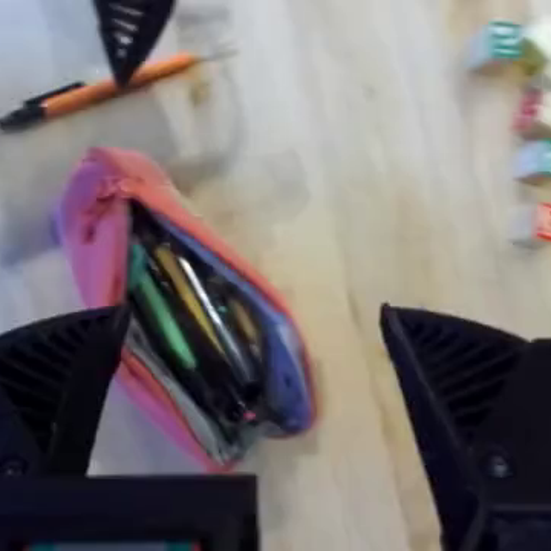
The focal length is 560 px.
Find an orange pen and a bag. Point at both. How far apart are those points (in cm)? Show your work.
Orange pen: pixel (78, 97), depth ≈ 39.3 cm
Bag: pixel (215, 374), depth ≈ 37.2 cm
Gap in the image plane ≈ 21.4 cm
Depth gap = 39.3 − 37.2 = 2.1 cm
Total distance = √(gap in the image plane² + depth gap²) = √(21.4² + 2.1²) = 21.5 cm
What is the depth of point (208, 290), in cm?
37.6
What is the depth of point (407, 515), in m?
0.434
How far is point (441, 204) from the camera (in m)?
0.461
